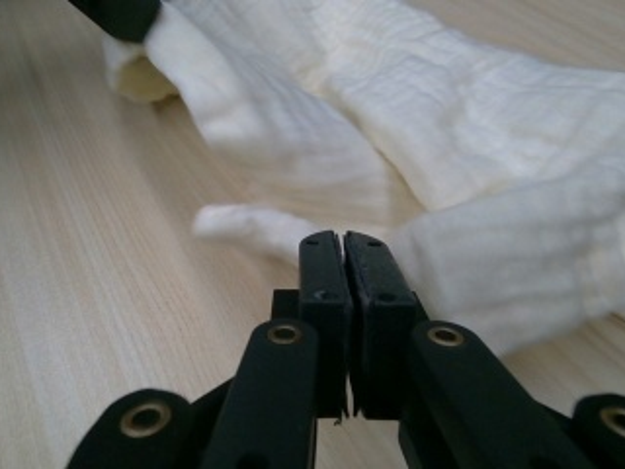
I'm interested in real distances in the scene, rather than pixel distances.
Going straight from the spot at pixel (176,81) to the spot at pixel (344,151) covers 6 centimeters.
Relative to the camera, the spot at pixel (151,272) sits at a depth of 16 centimeters.
The depth gap between the spot at pixel (399,296) and the farther spot at pixel (176,81) is 5 centimeters.
When the spot at pixel (344,151) and the spot at pixel (303,383) are compared by camera distance, the farther is the spot at pixel (344,151).
The scene depth at the spot at pixel (504,239) is 11 centimeters.
